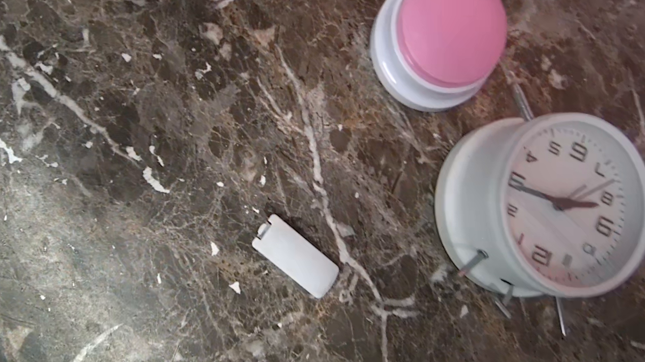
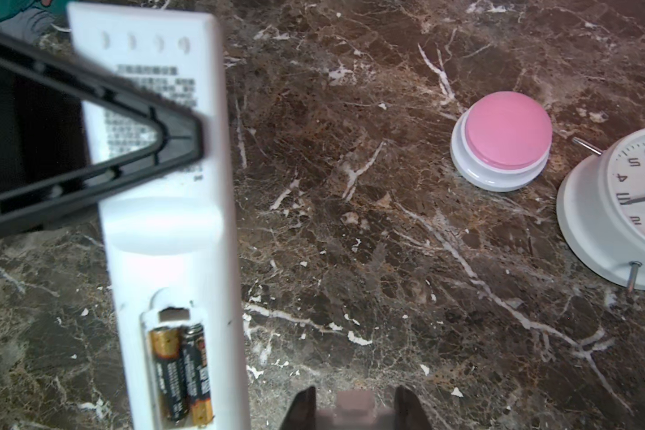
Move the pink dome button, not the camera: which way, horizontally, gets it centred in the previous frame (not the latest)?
Left

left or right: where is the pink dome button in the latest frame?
Right

